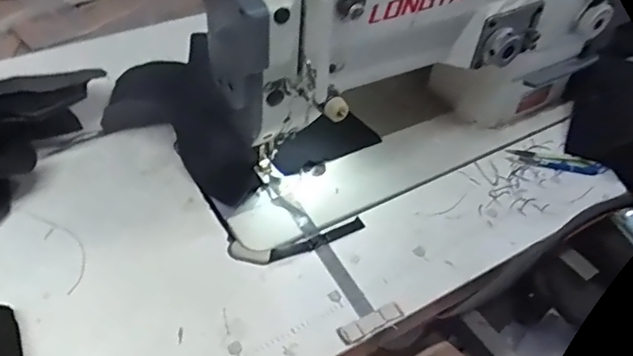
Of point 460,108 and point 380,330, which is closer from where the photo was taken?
point 380,330

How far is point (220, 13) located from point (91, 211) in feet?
0.806

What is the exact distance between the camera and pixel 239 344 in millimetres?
458

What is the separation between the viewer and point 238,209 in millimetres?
552

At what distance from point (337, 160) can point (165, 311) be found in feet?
0.774

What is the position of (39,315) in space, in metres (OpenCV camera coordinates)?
(-0.232, 0.115, 0.463)

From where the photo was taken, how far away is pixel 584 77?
62.6 cm

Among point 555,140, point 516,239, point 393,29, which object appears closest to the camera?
point 393,29

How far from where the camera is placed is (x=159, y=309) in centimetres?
48.0

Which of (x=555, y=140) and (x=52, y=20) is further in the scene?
(x=52, y=20)

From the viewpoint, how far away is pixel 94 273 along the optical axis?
49.5 centimetres

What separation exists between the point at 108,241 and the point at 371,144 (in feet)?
0.968

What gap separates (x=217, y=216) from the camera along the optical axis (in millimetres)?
544

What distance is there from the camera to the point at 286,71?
0.442 meters

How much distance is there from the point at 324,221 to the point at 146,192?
0.183 m

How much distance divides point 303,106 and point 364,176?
146 mm

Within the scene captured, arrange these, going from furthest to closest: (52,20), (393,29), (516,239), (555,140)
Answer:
1. (52,20)
2. (555,140)
3. (516,239)
4. (393,29)

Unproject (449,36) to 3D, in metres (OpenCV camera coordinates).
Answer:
(0.124, -0.132, 0.513)

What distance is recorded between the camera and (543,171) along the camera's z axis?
0.614 m

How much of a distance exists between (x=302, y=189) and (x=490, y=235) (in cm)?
19.5

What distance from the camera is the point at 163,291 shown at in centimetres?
49.2

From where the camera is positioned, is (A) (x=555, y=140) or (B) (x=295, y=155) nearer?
(B) (x=295, y=155)

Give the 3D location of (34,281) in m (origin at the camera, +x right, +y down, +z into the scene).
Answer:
(-0.246, 0.090, 0.481)
